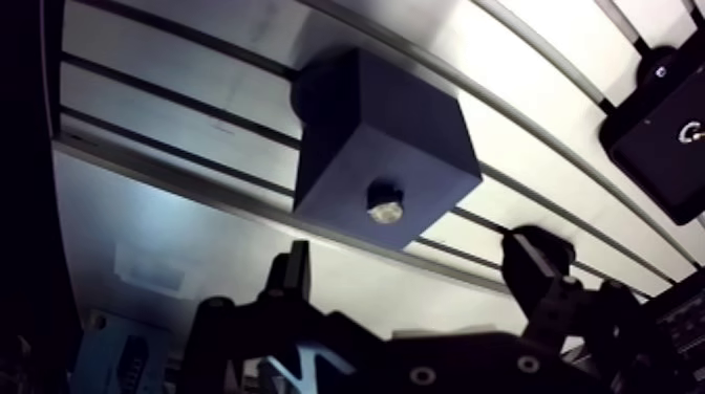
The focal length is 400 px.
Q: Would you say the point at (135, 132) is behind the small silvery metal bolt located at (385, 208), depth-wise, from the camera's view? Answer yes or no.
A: Yes
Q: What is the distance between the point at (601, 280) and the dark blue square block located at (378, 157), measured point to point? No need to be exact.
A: 0.42 metres
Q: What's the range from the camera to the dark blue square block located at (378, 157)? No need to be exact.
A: 0.19 metres
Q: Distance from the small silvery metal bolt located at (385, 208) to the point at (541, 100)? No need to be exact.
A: 0.14 metres
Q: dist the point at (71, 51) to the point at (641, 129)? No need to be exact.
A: 0.41 metres
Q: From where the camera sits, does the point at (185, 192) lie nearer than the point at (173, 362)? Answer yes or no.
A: Yes
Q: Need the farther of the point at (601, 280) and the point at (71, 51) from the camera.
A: The point at (601, 280)
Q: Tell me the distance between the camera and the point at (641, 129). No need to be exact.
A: 0.24 metres
